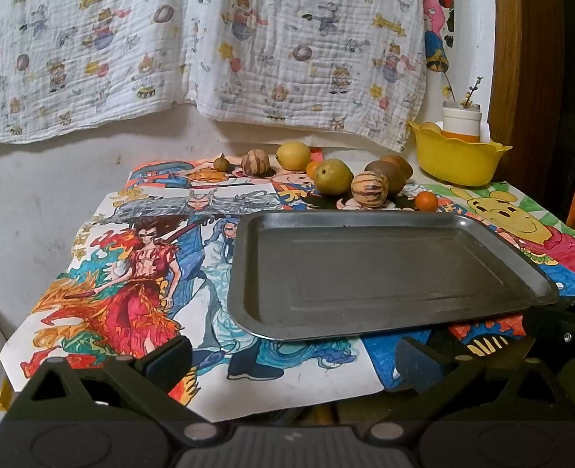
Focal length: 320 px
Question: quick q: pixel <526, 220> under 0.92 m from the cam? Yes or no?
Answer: Yes

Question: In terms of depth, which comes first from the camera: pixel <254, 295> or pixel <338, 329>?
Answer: Going with pixel <338, 329>.

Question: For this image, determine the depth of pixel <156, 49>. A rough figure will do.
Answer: I'd estimate 0.45 m.

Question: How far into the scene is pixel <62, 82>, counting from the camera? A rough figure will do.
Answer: Close to 0.44 m.

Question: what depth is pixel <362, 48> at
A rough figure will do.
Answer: About 0.53 m.

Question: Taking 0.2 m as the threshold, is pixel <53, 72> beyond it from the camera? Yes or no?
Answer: Yes

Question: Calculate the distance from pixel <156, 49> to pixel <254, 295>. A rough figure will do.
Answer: roughly 0.47 m

